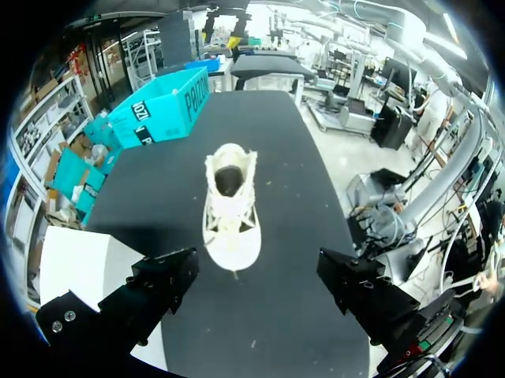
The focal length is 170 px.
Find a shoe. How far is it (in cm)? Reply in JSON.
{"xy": [232, 231], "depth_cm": 23.6}
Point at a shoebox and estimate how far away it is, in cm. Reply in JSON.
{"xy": [162, 112], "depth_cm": 38.0}
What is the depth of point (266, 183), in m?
0.371
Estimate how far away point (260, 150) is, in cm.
43.7
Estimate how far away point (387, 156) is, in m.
1.698
